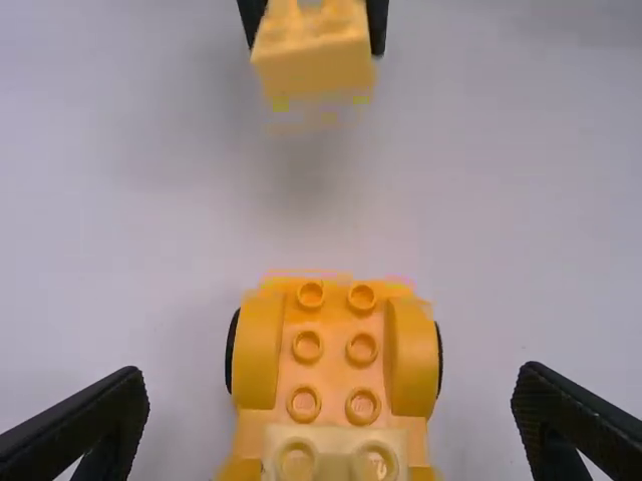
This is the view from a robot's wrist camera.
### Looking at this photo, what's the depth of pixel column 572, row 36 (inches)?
about 10.6 in

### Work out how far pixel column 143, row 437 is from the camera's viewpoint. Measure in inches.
about 4.7 in

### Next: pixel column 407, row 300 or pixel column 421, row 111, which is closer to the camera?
pixel column 407, row 300

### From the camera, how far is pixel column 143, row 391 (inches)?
about 3.7 in

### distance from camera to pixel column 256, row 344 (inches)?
about 4.3 in

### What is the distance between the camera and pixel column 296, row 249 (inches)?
about 6.3 in

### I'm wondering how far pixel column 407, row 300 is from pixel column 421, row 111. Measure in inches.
about 5.2 in

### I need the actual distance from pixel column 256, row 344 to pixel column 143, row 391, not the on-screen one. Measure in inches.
about 1.2 in

